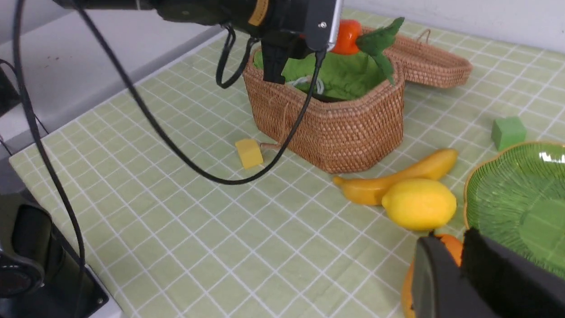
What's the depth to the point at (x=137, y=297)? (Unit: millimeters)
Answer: 549 mm
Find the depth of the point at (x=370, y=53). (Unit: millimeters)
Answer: 525 mm
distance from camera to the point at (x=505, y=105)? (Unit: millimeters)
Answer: 686 mm
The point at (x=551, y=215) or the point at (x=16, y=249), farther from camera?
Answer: The point at (x=551, y=215)
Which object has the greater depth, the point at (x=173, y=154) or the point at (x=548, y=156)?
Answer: The point at (x=173, y=154)
